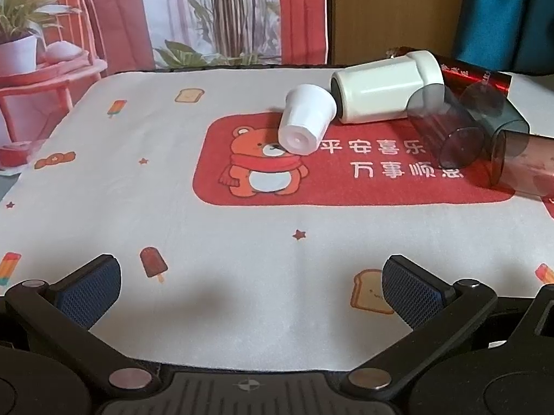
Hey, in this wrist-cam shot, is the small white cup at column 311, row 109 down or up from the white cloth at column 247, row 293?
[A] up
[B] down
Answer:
A
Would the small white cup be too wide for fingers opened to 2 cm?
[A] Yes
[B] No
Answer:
A
